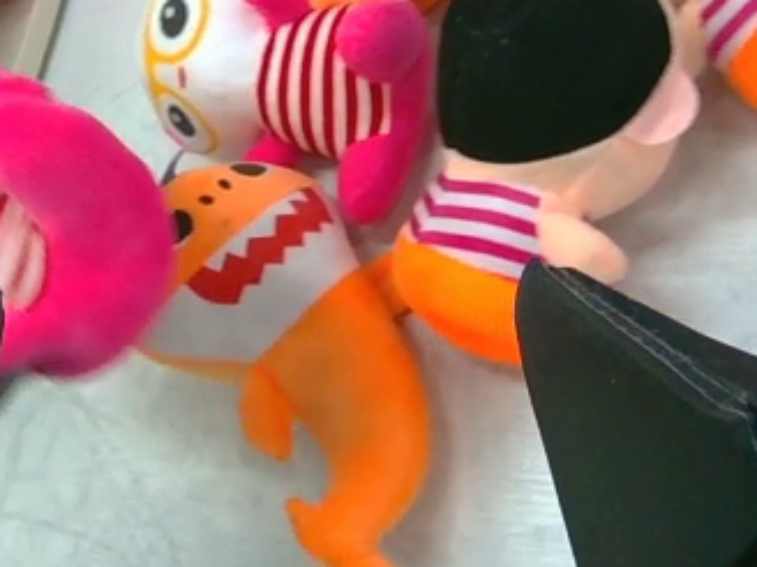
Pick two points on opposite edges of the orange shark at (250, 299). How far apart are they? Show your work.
Physical span ≈ 19.7 cm
Endpoints: (173, 176), (392, 526)
Span in the image = √((392 - 173)² + (526 - 176)²) = 413 px
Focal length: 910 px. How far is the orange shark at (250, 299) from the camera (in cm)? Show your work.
Distance from the camera = focal length · physical span / span in the image = 910 · 19.7 / 413 = 43.4 cm
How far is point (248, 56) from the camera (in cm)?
48.4
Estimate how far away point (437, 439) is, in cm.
42.2
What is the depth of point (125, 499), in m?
0.511
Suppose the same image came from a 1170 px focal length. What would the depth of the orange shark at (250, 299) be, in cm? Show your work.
Distance from the camera = focal length · physical span / span in the image = 1170 · 19.7 / 413 = 55.8 cm
